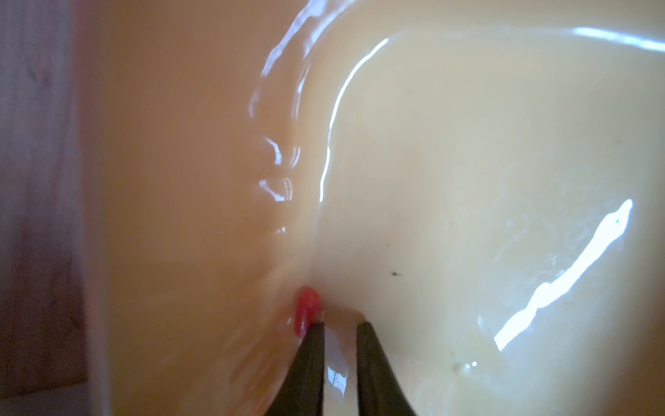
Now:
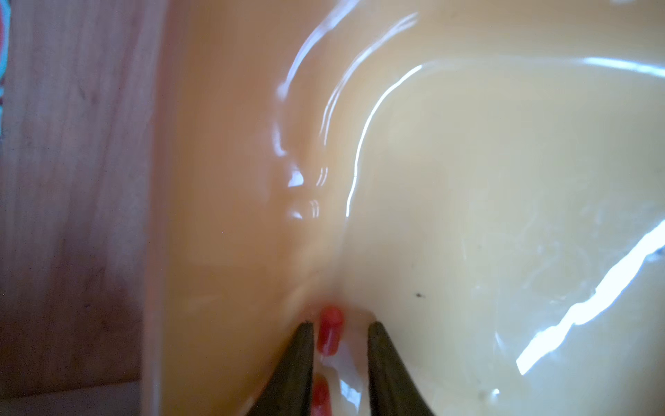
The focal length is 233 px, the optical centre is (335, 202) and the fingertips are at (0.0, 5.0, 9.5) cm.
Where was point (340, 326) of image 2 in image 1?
[315, 307]
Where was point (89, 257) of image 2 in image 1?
[53, 251]
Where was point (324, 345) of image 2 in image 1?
[301, 327]
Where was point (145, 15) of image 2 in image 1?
out of view
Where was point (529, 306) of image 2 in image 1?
[495, 277]
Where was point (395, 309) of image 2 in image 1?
[371, 289]
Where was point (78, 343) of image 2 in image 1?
[46, 342]
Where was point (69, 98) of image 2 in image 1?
[17, 80]
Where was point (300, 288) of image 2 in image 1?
[275, 273]
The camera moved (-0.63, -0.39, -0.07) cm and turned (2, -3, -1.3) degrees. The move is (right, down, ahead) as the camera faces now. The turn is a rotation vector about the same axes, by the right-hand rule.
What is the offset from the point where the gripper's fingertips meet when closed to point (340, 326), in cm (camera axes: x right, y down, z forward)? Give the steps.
In image 1: (315, 307)
Lens distortion: small
Without the rotation = (315, 307) rotated by (-2, 3, 1.3) degrees = (325, 316)
Parallax in x = 325 - 340 = -15 px
Pixels from centre = 325 - 335 = -10 px
Depth = (focal length × move right - pixels from centre × move ahead) / parallax = (233 × (-0.63) - (-10) × (-0.07)) / (-15) = (-146.79 - 0.7) / (-15) = -147.49 / (-15) = 9.8 cm
Right of the camera ≈ 0.2 cm
Down from the camera ≈ 4.9 cm
From the fingertips = (right, down, depth) - fingertips = (0.2, 4.9, 9.8) - (0.0, 5.0, 9.5) = (0.2, -0.1, 0.3) cm
Would the fingertips close on that exact spot? yes
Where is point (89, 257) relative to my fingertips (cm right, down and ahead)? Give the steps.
In image 1: (53, 251)
Lens distortion: small
Without the rotation = (53, 251) rotated by (-2, 3, 1.3) degrees = (78, 250)
Parallax in x = 78 - 89 = -11 px
Pixels from centre = 78 - 335 = -257 px
Depth = (focal length × move right - pixels from centre × move ahead) / parallax = (233 × (-0.63) - (-257) × (-0.07)) / (-11) = (-146.79 - 17.99) / (-11) = -164.78 / (-11) = 15.0 cm
Right of the camera ≈ -15.9 cm
Down from the camera ≈ 3.3 cm
From the fingertips = (right, down, depth) - fingertips = (-15.9, 3.3, 15.0) - (0.0, 5.0, 9.5) = (-15.9, -1.7, 5.5) cm
Would the fingertips close on that exact spot? no
